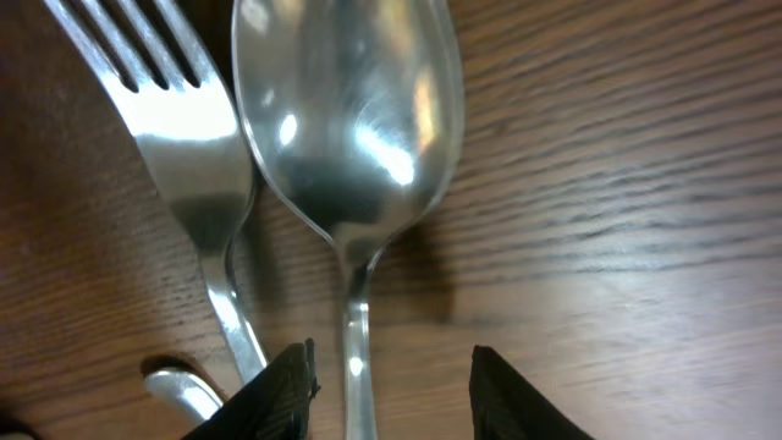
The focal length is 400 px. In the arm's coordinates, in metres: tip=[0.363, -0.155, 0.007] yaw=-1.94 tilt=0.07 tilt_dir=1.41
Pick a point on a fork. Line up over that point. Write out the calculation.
Fork: pixel (177, 114)
Going straight down, the gripper lands at: (391, 316)
Error right in the picture ~ -0.047 m
Error up in the picture ~ 0.056 m
Picture right, in the arm's axes = (cos(yaw), sin(yaw)) = (cos(-1.94), sin(-1.94)) = (-0.361, -0.933)
Picture up, in the arm's axes = (-sin(yaw), cos(yaw)) = (0.933, -0.361)
Move = error right * picture right + error up * picture up = -0.047 * (-0.361, -0.933) + 0.056 * (0.933, -0.361) = (0.069, 0.024) m
Target = tip + move = (0.363, -0.155) + (0.069, 0.024) = (0.432, -0.131) m
Distance to move = sqrt(0.069**2 + 0.024**2) = 0.073 m
Lined up to begin with (within 0.02 m)? 0.073 >= 0.02, so no
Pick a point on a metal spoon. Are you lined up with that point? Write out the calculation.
Metal spoon: pixel (348, 66)
Going straight down, the gripper lands at: (391, 316)
Error right in the picture ~ -0.009 m
Error up in the picture ~ 0.066 m
Picture right, in the arm's axes = (cos(yaw), sin(yaw)) = (cos(-1.94), sin(-1.94)) = (-0.361, -0.933)
Picture up, in the arm's axes = (-sin(yaw), cos(yaw)) = (0.933, -0.361)
Move = error right * picture right + error up * picture up = -0.009 * (-0.361, -0.933) + 0.066 * (0.933, -0.361) = (0.065, -0.015) m
Target = tip + move = (0.363, -0.155) + (0.065, -0.015) = (0.428, -0.170) m
Distance to move = sqrt(0.065**2 + (-0.015)**2) = 0.067 m
Lined up (within 0.02 m)? 0.067 >= 0.02, so no
